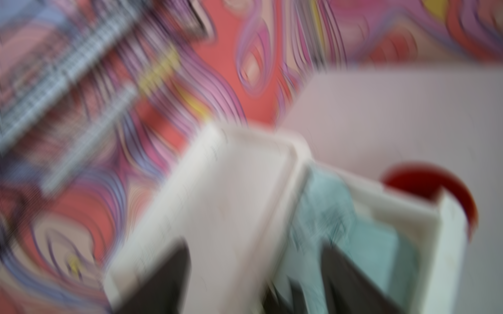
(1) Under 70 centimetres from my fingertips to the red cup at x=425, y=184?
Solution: Yep
